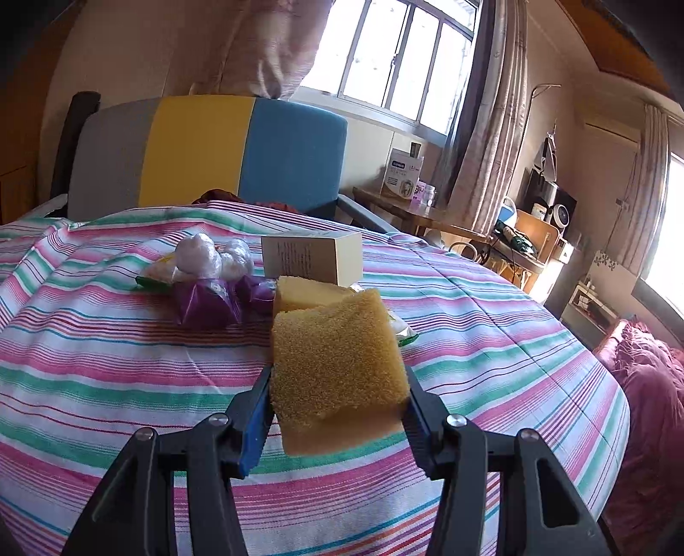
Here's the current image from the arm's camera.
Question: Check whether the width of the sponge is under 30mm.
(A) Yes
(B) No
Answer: (B) No

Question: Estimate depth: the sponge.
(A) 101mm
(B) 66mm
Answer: (A) 101mm

